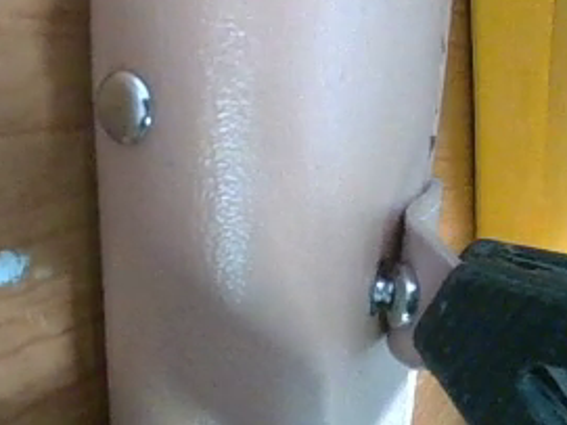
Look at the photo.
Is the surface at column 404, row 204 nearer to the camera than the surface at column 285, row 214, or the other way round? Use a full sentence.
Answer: Of the surface at column 404, row 204 and the surface at column 285, row 214, the one nearer the lens is the surface at column 285, row 214.
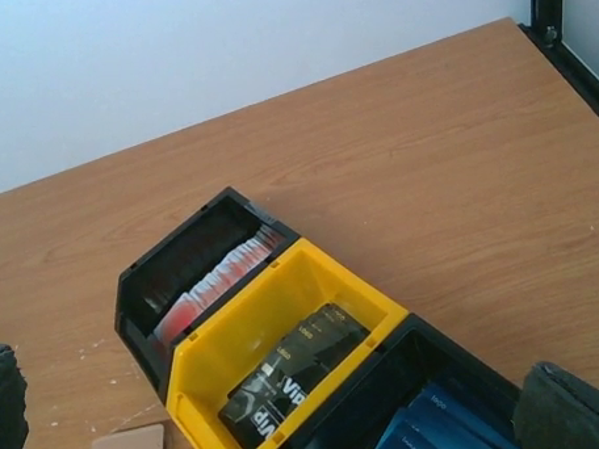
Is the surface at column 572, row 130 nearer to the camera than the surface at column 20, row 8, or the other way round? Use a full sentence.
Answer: Of the surface at column 572, row 130 and the surface at column 20, row 8, the one nearer the lens is the surface at column 572, row 130.
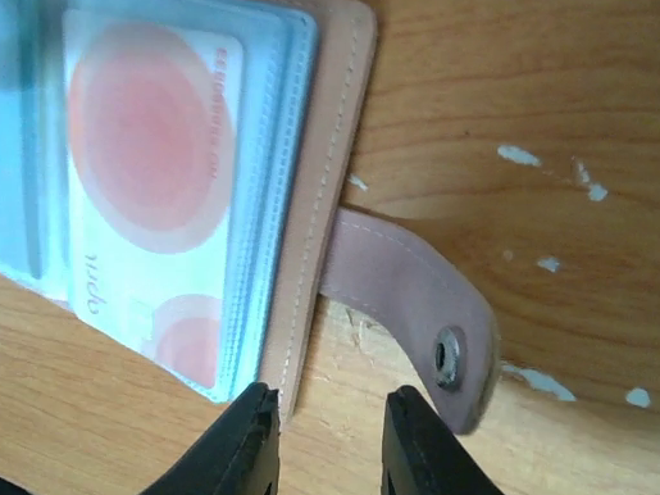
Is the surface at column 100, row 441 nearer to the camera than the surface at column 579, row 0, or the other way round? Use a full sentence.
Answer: Of the surface at column 100, row 441 and the surface at column 579, row 0, the one nearer the lens is the surface at column 579, row 0.
